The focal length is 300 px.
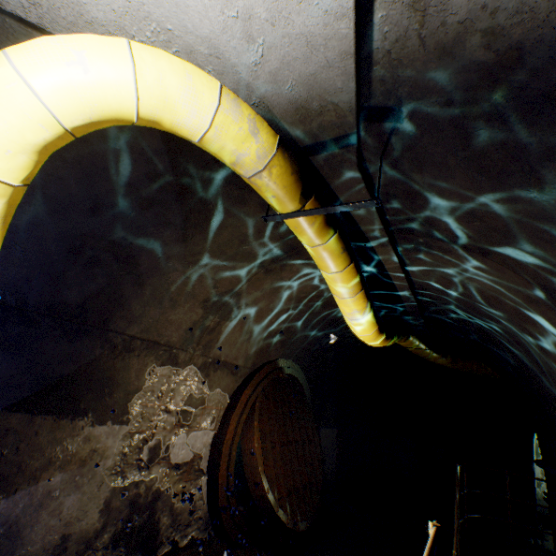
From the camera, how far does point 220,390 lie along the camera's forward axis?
4757mm

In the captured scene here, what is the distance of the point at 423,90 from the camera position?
1.76 meters

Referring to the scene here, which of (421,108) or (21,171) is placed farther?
(421,108)

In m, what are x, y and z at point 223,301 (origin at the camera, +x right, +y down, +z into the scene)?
(-0.78, 0.34, 4.26)

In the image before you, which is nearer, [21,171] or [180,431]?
[21,171]

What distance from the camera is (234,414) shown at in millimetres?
4716

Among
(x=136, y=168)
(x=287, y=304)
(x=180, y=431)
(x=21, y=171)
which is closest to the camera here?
(x=21, y=171)

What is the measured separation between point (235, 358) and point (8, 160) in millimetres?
3981

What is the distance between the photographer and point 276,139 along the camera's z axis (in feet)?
7.21

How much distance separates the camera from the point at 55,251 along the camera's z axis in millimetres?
2898

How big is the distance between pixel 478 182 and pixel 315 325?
4381 mm

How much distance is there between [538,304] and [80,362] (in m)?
4.51

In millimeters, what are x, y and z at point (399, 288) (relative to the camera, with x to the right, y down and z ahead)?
(1863, 170, 4577)

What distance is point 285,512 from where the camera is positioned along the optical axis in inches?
184

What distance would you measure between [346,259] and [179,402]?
298cm

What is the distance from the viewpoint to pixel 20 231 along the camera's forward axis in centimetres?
276

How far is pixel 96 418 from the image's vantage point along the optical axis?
3219 millimetres

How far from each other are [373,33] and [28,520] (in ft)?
15.2

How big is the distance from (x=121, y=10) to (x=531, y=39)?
205 cm

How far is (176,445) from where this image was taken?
4.08 metres

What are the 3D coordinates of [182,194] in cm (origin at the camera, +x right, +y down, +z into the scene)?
(-95, -83, 300)

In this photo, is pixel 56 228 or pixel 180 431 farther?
pixel 180 431

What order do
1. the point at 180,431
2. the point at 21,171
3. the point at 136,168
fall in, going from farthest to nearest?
the point at 180,431 → the point at 136,168 → the point at 21,171
